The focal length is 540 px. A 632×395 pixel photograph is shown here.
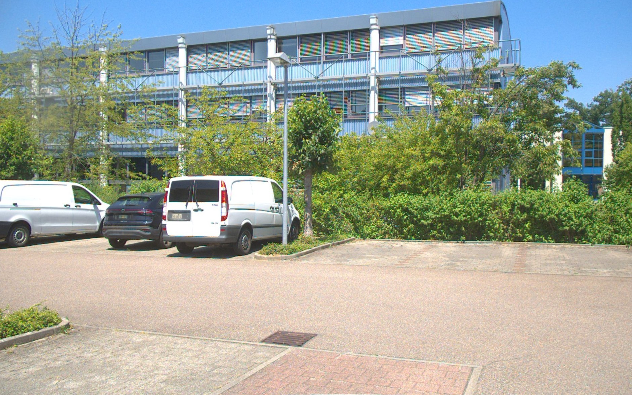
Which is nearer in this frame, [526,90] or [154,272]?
[154,272]

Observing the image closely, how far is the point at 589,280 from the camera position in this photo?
899 cm

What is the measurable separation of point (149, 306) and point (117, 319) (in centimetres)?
85

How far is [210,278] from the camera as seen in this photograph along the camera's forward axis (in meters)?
10.0

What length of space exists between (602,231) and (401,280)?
26.2 ft

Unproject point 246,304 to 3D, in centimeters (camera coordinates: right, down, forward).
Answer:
(-99, 146, 773)

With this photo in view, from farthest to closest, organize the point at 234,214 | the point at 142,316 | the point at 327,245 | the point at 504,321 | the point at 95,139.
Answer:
the point at 95,139
the point at 327,245
the point at 234,214
the point at 142,316
the point at 504,321

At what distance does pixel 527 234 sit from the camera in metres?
15.1

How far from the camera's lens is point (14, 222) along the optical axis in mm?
15700

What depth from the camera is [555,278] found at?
9138 mm

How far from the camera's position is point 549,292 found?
8.15 m

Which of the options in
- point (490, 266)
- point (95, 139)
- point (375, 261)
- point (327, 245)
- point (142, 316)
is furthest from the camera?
point (95, 139)

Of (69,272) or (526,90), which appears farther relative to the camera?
(526,90)

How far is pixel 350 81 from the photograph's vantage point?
95.3ft

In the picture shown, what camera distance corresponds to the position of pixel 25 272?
36.6 feet

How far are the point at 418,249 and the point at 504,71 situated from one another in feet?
52.6

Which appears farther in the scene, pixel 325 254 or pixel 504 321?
pixel 325 254

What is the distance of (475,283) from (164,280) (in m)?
5.53

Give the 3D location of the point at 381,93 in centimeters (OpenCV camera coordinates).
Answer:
(346, -520, 2842)

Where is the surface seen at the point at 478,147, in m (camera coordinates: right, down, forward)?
(5.49, -1.60, 18.18)

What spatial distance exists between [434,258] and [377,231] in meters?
4.75

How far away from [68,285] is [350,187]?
1085cm

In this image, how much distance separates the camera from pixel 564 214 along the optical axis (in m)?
14.5
